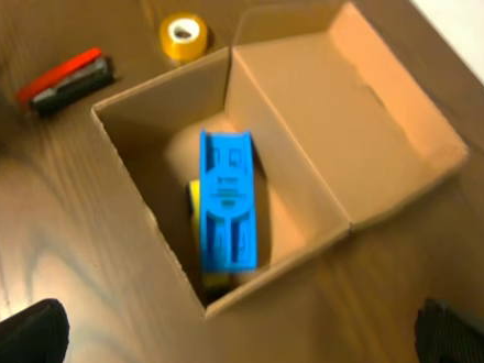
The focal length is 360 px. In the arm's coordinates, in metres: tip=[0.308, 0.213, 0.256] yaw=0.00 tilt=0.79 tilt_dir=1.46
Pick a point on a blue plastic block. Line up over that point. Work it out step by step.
Blue plastic block: at (228, 210)
Spot straight below the gripper: (208, 327)
Offset right in the picture ≈ 0.014 m
Offset up in the picture ≈ 0.104 m
Picture right, in the arm's axes = (cos(yaw), sin(yaw)) = (cos(0.00), sin(0.00)) = (1.000, 0.000)
Picture up, in the arm's axes = (-sin(yaw), cos(yaw)) = (0.000, 1.000)
Move = offset right × picture right + offset up × picture up = 0.014 × (1.000, 0.000) + 0.104 × (0.000, 1.000) = (0.014, 0.104) m
Goal = tip + move = (0.308, 0.213) + (0.014, 0.104) = (0.322, 0.317) m
Length of the move = √(0.014² + 0.104²) = 0.105 m
Lined up already (within 0.02 m)? 0.105 ≥ 0.02, so no
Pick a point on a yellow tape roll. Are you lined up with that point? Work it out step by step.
Yellow tape roll: at (184, 29)
Spot straight below the gripper: (208, 327)
Offset right in the picture ≈ -0.042 m
Offset up in the picture ≈ 0.335 m
Picture right, in the arm's axes = (cos(yaw), sin(yaw)) = (cos(0.00), sin(0.00)) = (1.000, 0.000)
Picture up, in the arm's axes = (-sin(yaw), cos(yaw)) = (0.000, 1.000)
Move = offset right × picture right + offset up × picture up = -0.042 × (1.000, 0.000) + 0.335 × (0.000, 1.000) = (-0.042, 0.335) m
Goal = tip + move = (0.308, 0.213) + (-0.042, 0.335) = (0.266, 0.548) m
Length of the move = √((-0.042)² + 0.335²) = 0.338 m
Lined up (within 0.02 m)? 0.338 ≥ 0.02, so no
